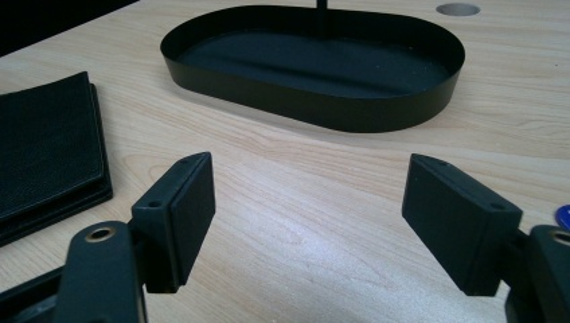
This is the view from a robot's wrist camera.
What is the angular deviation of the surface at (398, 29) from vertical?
11 deg
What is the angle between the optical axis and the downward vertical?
45 deg
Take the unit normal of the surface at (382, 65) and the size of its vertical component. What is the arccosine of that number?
1 deg
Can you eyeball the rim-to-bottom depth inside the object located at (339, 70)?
2.7cm
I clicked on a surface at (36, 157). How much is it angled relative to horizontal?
0 deg
